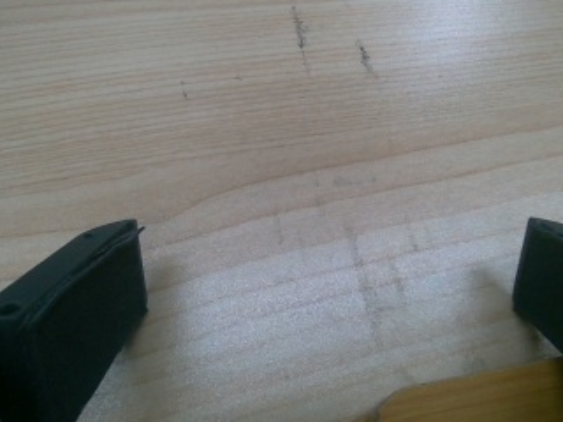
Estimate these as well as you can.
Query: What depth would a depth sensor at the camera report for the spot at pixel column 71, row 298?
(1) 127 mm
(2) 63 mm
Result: (2)
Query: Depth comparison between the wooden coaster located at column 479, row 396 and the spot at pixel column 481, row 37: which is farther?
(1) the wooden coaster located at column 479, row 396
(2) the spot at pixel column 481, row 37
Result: (2)
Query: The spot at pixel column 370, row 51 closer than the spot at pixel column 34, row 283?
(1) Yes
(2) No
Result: (2)
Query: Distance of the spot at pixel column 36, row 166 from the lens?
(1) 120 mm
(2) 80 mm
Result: (1)
